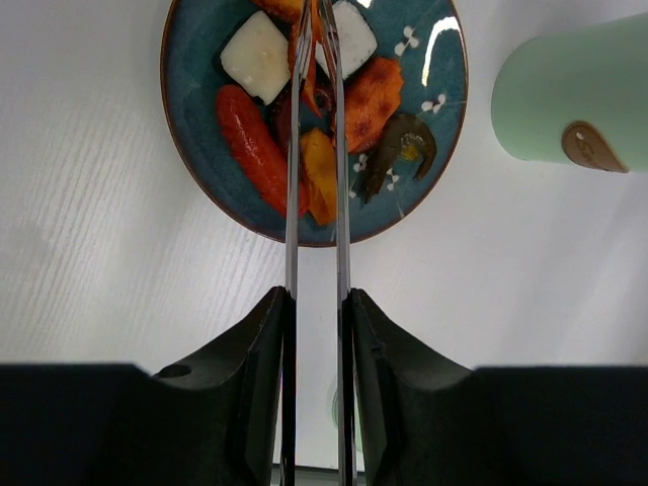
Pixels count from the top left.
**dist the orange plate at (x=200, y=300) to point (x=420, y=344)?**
no orange plate in this image

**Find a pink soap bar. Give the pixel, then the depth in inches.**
no pink soap bar visible

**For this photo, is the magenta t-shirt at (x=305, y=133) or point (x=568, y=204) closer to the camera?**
no magenta t-shirt in view

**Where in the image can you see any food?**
(x=254, y=142)

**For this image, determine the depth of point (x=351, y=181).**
about 12.0 inches

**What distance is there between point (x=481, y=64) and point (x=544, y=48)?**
about 1.8 inches

